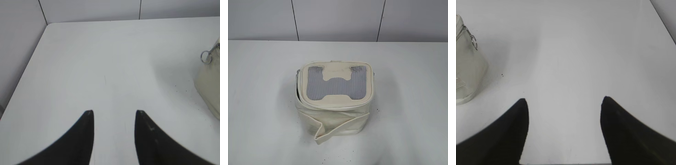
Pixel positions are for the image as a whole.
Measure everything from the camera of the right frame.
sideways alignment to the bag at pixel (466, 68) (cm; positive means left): 19.5
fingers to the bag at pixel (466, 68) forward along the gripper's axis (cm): 22.5
